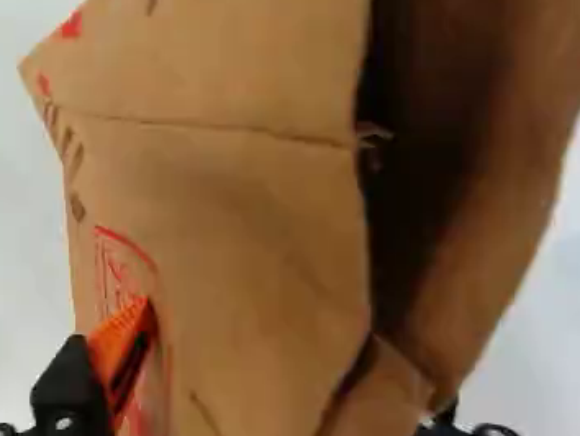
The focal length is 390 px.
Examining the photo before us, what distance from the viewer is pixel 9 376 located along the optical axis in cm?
40.9

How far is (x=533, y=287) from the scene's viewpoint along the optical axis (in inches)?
15.14

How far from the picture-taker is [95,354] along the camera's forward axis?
0.405 feet

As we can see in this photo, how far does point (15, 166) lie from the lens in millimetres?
332

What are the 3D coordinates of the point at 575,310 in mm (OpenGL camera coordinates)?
(264, -87, -391)

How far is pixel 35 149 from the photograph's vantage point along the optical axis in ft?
1.074

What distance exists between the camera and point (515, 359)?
40.9cm

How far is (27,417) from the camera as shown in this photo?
1.409 feet

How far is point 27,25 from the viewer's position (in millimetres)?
295

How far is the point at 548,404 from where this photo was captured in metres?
0.429
